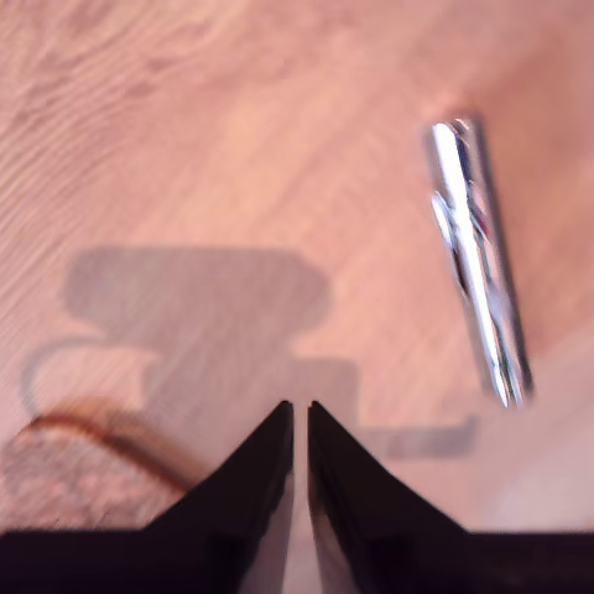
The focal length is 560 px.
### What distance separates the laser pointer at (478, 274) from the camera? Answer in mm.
around 210 mm

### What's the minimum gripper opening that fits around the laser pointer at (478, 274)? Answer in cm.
around 2.2 cm

